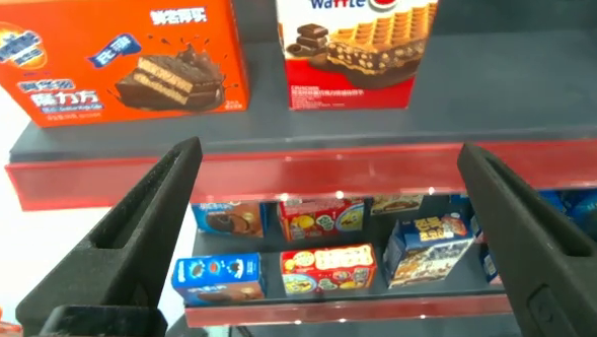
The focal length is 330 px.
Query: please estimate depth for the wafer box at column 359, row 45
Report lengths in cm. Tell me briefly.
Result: 21.5 centimetres.
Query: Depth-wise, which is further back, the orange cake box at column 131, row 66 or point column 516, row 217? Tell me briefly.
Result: the orange cake box at column 131, row 66
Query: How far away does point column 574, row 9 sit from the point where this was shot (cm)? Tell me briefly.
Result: 35.1 centimetres from the camera.
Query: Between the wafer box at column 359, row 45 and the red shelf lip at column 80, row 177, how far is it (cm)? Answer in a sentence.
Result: I'd say 21.6 centimetres.
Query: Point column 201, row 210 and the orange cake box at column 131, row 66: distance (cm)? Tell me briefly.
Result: ~36.0 centimetres
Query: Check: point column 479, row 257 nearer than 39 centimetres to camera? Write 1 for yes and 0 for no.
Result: 0
